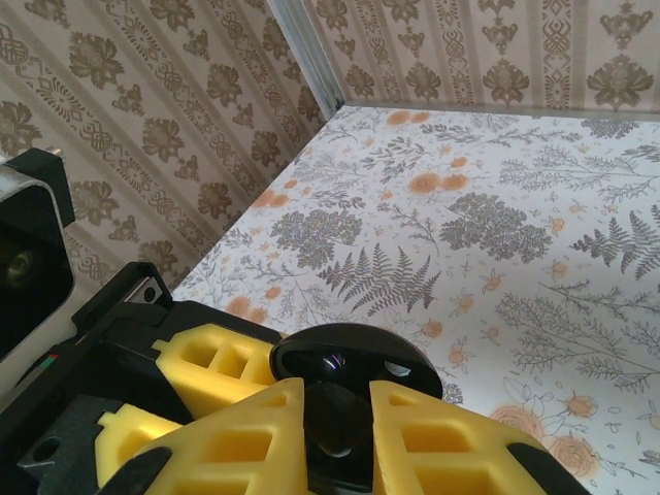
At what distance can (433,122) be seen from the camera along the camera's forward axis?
633mm

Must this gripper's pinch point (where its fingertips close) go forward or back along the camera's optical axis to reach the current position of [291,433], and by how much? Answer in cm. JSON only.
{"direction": "back", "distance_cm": 2.6}

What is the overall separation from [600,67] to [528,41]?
0.09 metres

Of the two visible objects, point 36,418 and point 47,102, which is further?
point 47,102

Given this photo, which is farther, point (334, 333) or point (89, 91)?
point (89, 91)

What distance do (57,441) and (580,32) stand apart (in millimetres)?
608

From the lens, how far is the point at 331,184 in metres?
0.64

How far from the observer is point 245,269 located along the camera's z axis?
0.59 meters

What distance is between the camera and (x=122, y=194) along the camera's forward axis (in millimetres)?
612

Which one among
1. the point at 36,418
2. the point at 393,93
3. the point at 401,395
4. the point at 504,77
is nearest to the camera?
the point at 401,395

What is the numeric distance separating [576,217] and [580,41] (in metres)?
0.23

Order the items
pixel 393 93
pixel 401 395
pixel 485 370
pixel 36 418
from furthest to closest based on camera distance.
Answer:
pixel 393 93, pixel 485 370, pixel 36 418, pixel 401 395

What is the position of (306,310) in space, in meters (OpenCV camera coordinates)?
(-0.032, 0.078, 0.494)

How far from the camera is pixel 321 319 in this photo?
0.48 meters

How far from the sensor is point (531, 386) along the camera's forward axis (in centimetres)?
33.9

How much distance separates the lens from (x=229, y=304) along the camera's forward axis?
1.834ft

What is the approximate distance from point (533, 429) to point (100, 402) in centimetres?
32.4

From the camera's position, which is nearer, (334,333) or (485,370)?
(334,333)

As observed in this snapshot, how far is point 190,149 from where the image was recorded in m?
0.67

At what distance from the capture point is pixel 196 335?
0.13 m

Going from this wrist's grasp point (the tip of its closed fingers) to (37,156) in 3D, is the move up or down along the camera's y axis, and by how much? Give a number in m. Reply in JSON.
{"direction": "up", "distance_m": 0.060}

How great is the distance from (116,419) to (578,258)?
417 mm

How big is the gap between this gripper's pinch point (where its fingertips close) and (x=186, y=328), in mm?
62

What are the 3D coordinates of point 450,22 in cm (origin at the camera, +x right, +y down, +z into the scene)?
(16.7, -32.1, 56.9)

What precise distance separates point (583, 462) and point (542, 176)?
1.016 ft

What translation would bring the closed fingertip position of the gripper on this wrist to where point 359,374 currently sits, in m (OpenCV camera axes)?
(0.006, -0.001, 0.016)

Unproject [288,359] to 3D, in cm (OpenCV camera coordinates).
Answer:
(-1.3, 3.1, 11.3)
